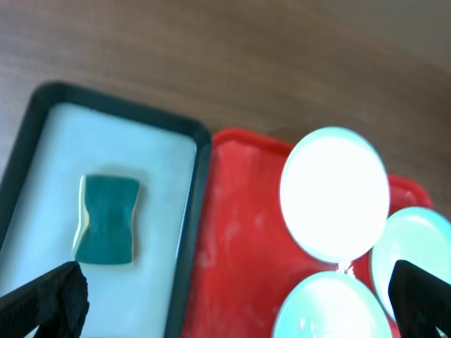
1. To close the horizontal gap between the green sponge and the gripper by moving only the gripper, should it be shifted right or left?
left
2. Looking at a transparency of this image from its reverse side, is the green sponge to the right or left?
right
